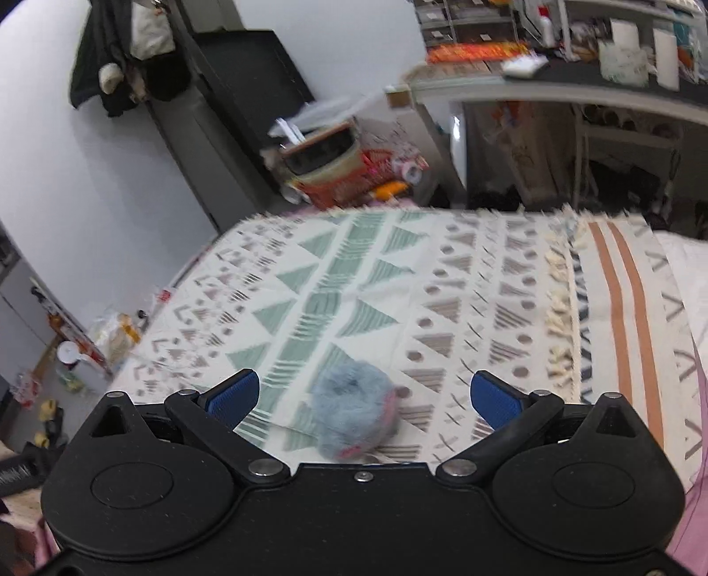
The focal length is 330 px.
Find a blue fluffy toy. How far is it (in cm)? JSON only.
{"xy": [354, 408], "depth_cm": 27.5}
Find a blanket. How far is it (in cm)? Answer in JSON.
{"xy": [465, 284], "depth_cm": 41.7}
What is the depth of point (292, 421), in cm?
34.4
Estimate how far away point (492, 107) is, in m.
0.707
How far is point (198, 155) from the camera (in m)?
1.361
